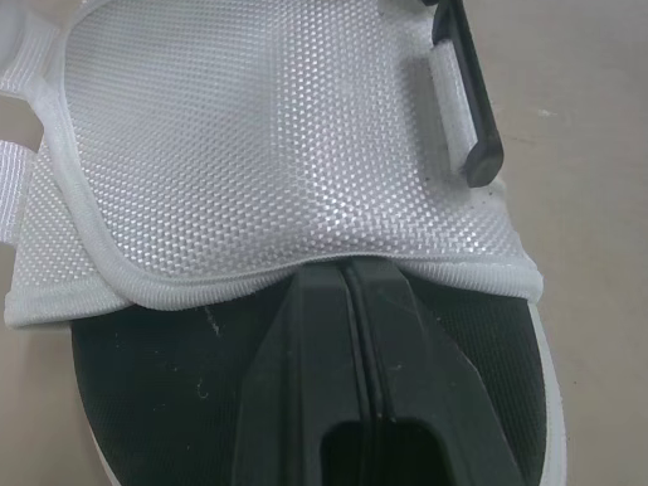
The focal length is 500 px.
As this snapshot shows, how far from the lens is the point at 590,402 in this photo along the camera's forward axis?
4.40 inches

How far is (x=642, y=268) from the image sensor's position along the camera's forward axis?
0.126 metres

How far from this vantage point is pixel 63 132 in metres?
0.126

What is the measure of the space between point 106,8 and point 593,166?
0.476ft

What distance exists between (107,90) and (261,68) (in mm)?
45

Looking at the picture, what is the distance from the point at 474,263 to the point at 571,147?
78 mm

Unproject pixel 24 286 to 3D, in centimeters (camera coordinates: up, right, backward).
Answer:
(-1.0, -6.9, -11.0)

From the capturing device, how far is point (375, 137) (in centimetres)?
10.0

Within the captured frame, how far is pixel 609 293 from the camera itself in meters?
0.124

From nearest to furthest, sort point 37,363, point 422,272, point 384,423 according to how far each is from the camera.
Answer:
point 384,423, point 422,272, point 37,363

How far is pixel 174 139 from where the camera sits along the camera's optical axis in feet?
0.373

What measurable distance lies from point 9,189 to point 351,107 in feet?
0.322

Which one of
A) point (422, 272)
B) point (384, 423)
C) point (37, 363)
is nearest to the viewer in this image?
point (384, 423)

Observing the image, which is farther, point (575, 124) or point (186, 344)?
point (575, 124)

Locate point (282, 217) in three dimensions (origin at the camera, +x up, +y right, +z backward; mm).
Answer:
(5, -8, -92)

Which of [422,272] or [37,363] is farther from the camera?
[37,363]

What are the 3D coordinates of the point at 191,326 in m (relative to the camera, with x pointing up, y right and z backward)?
(-0.017, -0.027, -0.099)

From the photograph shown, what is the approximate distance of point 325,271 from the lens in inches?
3.08

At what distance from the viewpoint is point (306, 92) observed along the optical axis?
10.6 centimetres

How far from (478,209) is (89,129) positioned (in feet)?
0.317

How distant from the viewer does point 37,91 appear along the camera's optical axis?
5.42 inches

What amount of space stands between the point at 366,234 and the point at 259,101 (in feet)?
0.139

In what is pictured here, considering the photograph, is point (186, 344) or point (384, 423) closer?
point (384, 423)
